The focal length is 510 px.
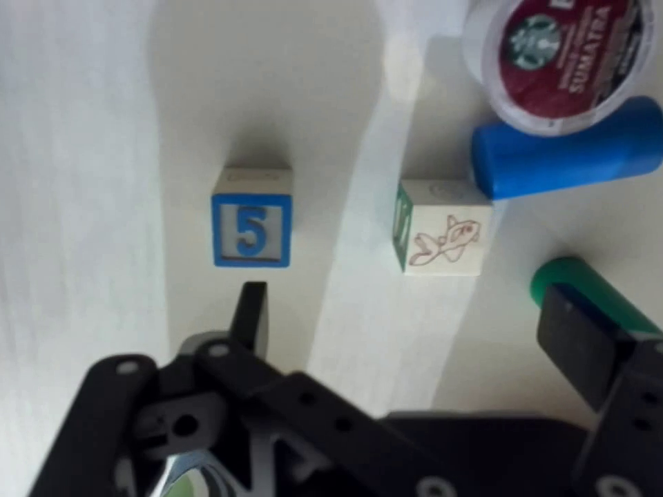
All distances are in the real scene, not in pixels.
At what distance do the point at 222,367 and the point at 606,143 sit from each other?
0.149 metres

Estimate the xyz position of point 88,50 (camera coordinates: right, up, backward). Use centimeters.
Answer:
(-8.9, 7.2, -18.1)

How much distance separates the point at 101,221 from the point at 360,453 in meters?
0.173

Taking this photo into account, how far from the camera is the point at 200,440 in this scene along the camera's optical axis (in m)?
0.114

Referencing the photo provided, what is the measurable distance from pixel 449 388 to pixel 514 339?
0.136 ft

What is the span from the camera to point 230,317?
23.5 centimetres

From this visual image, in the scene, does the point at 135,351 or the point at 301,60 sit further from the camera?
the point at 135,351

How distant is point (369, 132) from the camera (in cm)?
20.1

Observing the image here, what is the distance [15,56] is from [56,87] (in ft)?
0.054

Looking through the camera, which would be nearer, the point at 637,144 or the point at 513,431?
the point at 513,431

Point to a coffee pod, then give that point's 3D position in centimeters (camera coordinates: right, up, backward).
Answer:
(559,58), at (6.5, 5.5, -15.0)

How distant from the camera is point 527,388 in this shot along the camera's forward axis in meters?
0.266

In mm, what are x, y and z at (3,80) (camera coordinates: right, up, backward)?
(-122, 63, -184)

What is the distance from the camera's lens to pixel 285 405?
89 millimetres

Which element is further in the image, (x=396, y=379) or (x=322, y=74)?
(x=396, y=379)

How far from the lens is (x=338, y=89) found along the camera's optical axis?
193 mm

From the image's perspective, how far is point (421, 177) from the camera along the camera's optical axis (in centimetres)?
21.1

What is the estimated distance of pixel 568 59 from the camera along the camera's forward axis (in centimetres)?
15.0
